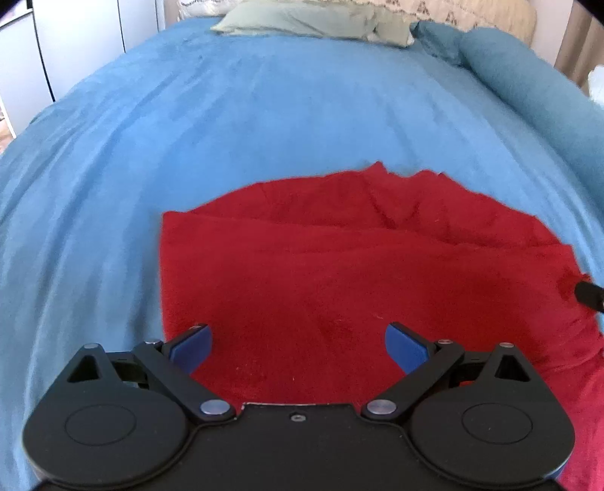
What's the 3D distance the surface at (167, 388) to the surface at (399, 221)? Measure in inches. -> Somewhere around 8.5 in.
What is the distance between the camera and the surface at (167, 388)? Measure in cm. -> Around 6.5 cm.
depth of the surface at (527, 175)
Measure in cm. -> Roughly 31.4 cm from the viewpoint.
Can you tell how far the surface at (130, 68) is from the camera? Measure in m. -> It's roughly 0.445 m from the lens.
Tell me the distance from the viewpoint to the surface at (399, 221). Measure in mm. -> Around 228 mm.
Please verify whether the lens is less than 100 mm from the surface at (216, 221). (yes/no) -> no
